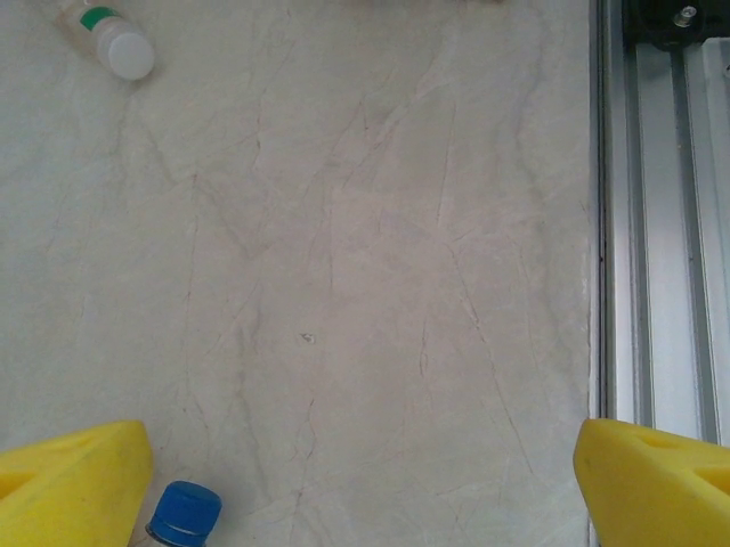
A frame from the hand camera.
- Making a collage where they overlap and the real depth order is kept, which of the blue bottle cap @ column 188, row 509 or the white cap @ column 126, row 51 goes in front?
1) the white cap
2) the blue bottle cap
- 2
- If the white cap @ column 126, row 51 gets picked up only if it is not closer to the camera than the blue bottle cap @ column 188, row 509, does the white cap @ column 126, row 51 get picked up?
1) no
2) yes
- 2
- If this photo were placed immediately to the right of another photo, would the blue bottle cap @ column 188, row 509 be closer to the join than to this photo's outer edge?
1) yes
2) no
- 1
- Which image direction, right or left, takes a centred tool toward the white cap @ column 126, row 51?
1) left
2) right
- 1
